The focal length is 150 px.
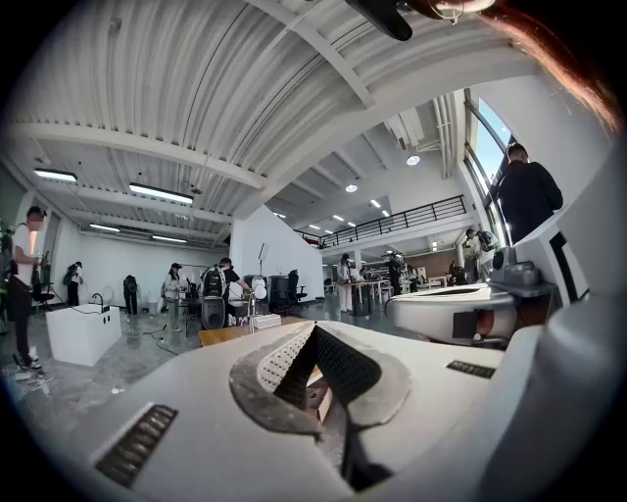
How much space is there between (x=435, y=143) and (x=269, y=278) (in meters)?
7.723

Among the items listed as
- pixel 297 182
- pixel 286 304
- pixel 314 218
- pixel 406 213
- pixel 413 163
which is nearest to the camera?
pixel 286 304

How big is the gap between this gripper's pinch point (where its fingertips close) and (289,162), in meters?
2.283

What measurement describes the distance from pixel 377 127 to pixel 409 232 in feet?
15.433

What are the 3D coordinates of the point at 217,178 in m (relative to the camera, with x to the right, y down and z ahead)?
(-1.745, -1.282, 2.252)

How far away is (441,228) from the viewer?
5280 mm

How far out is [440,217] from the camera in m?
5.355

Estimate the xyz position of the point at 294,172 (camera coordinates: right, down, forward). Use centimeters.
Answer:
(-29.3, -113.9, 201.2)

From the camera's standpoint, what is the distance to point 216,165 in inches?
69.64

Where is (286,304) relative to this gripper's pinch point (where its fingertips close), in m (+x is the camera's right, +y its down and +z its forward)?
(-0.643, 1.203, 3.120)

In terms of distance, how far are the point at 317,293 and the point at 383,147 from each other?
707.2cm

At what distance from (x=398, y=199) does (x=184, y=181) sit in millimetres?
8209

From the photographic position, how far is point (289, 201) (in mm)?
9449

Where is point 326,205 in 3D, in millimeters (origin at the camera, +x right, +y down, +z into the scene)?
(790, -2834, 9213)

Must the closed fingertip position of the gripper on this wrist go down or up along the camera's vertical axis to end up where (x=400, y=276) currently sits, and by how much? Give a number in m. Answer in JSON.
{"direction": "down", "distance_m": 1.014}

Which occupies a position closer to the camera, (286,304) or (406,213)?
(286,304)

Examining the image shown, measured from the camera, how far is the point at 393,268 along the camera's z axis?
213.44 inches

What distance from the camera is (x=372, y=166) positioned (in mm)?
6870

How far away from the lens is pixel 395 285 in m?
5.329

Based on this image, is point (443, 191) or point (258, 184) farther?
point (443, 191)

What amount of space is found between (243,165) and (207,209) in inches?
76.95

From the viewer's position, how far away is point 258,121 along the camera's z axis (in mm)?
1373

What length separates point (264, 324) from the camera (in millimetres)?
1252

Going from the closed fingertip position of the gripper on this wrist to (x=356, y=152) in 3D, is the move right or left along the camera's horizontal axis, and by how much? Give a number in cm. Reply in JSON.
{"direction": "right", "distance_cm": 192.3}

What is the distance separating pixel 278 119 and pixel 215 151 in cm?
105.8

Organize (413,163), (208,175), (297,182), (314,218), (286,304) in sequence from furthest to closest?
(314,218) → (297,182) → (413,163) → (286,304) → (208,175)

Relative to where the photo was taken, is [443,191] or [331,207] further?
[331,207]
